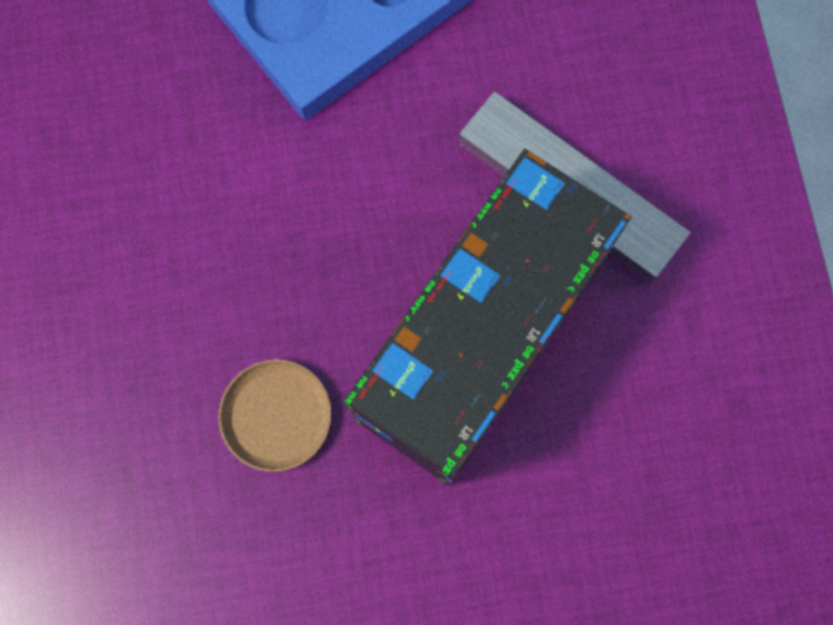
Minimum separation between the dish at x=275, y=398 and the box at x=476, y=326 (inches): 0.5
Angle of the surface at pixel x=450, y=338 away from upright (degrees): 90
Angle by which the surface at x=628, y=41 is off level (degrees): 0
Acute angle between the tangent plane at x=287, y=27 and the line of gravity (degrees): 90
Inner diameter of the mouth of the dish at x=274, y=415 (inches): 2.1
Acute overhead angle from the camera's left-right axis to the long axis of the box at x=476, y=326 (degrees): 55
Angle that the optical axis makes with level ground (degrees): 77
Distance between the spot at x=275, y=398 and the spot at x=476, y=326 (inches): 4.9
